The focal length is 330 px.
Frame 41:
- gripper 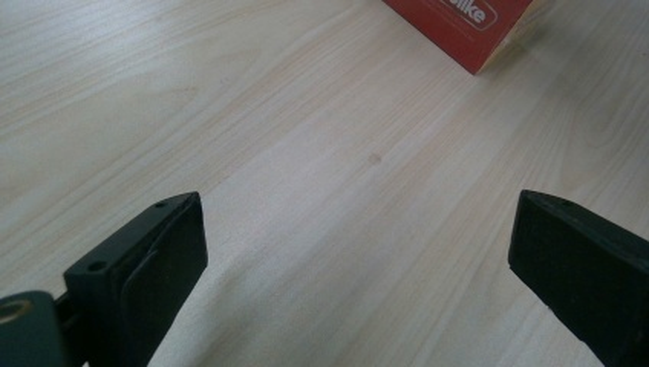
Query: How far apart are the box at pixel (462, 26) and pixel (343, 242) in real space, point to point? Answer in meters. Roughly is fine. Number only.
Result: 0.14
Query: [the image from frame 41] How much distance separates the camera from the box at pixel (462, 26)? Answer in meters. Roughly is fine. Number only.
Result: 0.18
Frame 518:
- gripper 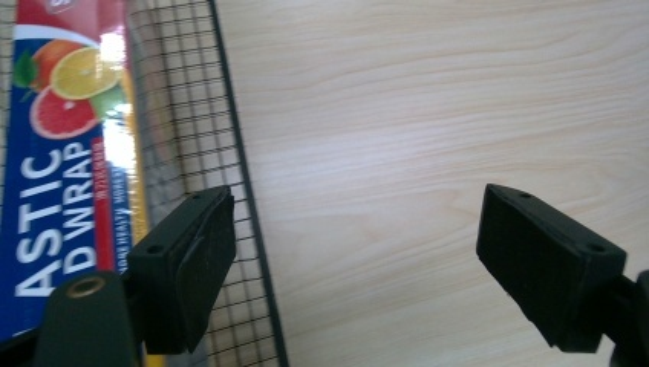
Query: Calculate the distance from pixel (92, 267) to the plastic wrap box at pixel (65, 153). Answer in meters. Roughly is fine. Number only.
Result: 0.05
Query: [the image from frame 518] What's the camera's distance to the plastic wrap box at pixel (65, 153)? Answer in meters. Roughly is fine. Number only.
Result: 0.13
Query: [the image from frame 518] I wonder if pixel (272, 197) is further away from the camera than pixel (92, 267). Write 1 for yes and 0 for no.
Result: 1
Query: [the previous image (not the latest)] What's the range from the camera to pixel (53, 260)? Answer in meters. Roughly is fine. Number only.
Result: 0.12
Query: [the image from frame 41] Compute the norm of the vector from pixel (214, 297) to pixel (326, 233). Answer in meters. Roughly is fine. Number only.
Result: 0.05
